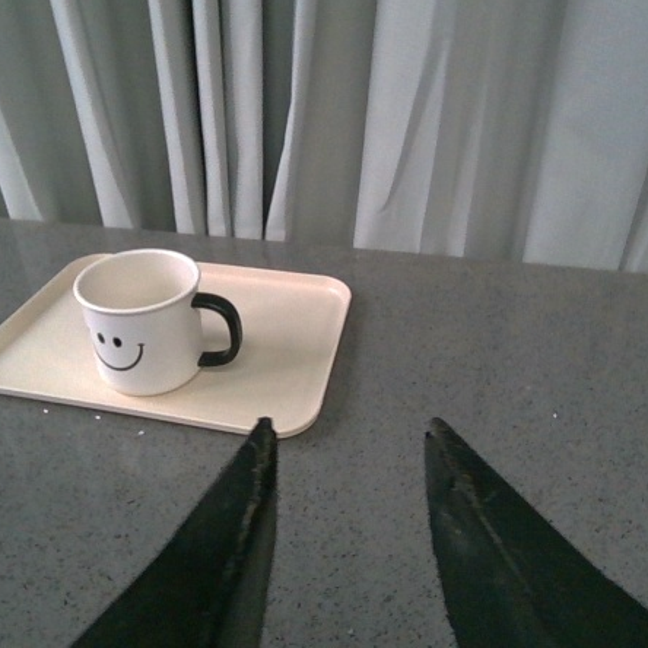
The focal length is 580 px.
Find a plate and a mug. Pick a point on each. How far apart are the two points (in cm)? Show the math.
Plate: pixel (38, 356), depth ≈ 50.9 cm
Mug: pixel (143, 355), depth ≈ 43.3 cm
Offset across the image ≈ 11.4 cm
Depth offset = 50.9 - 43.3 = 7.6 cm
Straight-line distance = sqrt(offset across the image^2 + depth offset^2) = sqrt(11.4^2 + 7.6^2) = 13.7 cm
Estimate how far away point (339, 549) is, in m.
0.35
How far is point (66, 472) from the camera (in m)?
0.40
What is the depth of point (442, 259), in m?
0.66
